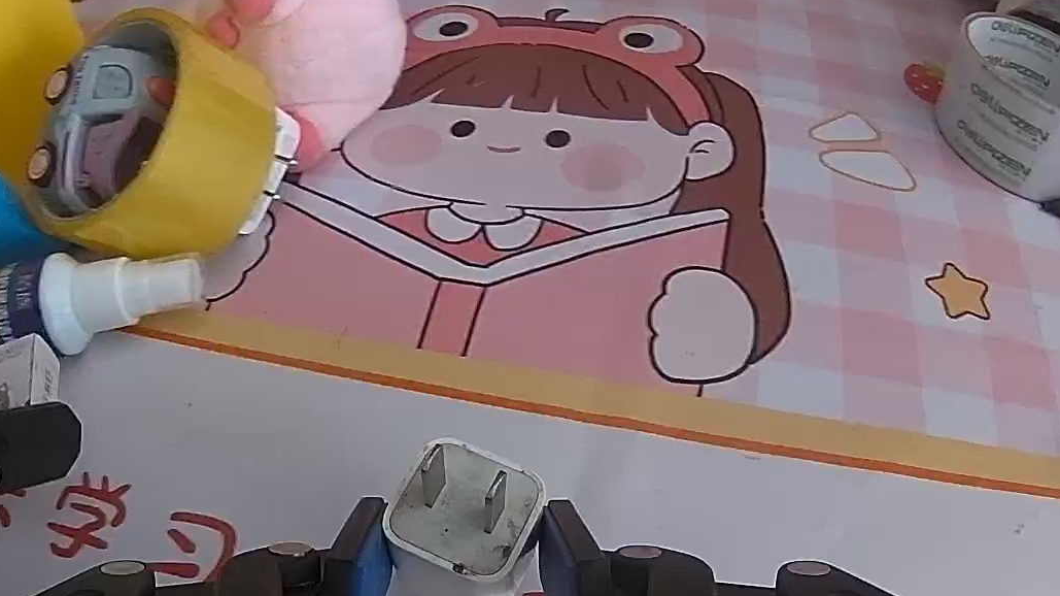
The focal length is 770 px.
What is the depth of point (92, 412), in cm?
21.9
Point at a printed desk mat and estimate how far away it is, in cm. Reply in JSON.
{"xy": [850, 474], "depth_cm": 18.5}
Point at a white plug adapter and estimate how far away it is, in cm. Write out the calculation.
Position in the image: (464, 536)
Endpoints: (390, 500), (528, 556)
Apparent span = sqrt((528 - 390)^2 + (556 - 500)^2) = 149 px
Actual span: about 2.6 cm
Distance from the camera = focal length * actual span / apparent span = 770 * 2.6 / 149 = 13.4 cm
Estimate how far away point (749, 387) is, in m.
0.205
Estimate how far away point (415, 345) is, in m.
0.225
